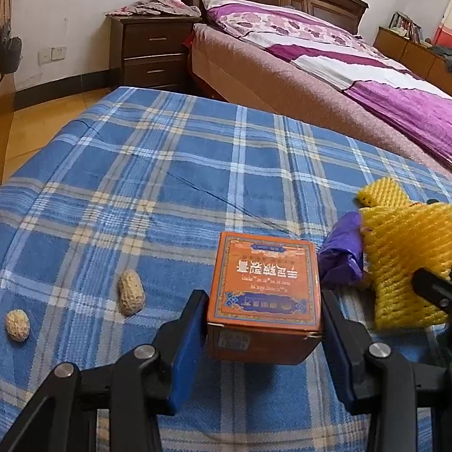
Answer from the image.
<question>I'm about to grab the small orange box. How wide is it?</question>
<answer>1.7 inches</answer>
<question>Work out how far the purple wrapper at <340, 253> is from the small orange box at <265, 293>.</question>
<answer>3.6 inches</answer>
